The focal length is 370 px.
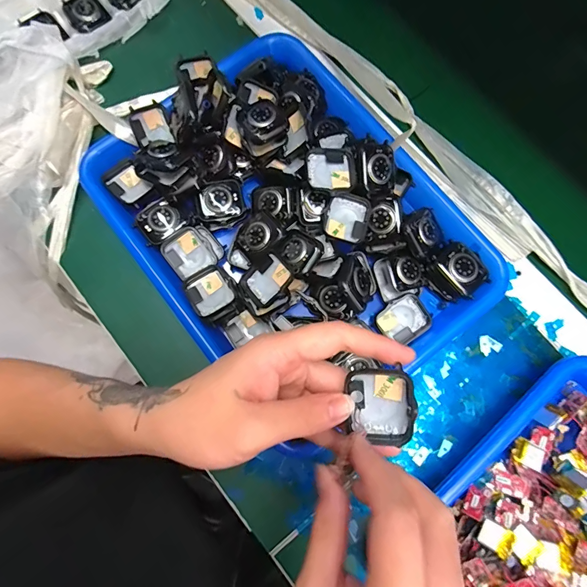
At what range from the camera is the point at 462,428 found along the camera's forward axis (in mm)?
317

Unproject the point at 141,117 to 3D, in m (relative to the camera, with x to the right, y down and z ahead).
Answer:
(-0.137, -0.159, 0.337)

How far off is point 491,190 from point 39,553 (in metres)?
0.438

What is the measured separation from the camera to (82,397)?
23.6cm

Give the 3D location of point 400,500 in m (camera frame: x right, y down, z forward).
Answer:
(0.047, 0.091, 0.164)

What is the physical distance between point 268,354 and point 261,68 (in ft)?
0.869

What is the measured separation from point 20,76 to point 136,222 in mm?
183

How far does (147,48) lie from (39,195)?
0.632 ft

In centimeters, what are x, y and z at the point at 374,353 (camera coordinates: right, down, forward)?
(4.5, 3.3, 20.6)

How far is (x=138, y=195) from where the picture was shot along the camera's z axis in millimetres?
339

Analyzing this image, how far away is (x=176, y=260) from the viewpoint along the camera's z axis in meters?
0.331

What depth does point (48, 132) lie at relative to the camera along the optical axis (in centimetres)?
35.7

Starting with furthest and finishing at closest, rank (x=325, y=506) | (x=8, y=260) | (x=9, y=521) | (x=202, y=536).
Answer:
(x=8, y=260), (x=202, y=536), (x=9, y=521), (x=325, y=506)

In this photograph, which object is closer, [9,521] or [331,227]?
[9,521]

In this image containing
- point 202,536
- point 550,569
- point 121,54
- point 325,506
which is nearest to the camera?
point 325,506

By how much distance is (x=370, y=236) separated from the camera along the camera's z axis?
0.331 metres

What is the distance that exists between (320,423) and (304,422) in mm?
10

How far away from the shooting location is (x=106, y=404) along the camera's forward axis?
0.222m

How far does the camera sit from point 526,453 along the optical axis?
0.964ft

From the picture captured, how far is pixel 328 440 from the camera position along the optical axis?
9.04 inches

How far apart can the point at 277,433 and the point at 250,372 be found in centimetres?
3.5

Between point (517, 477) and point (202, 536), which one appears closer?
point (517, 477)
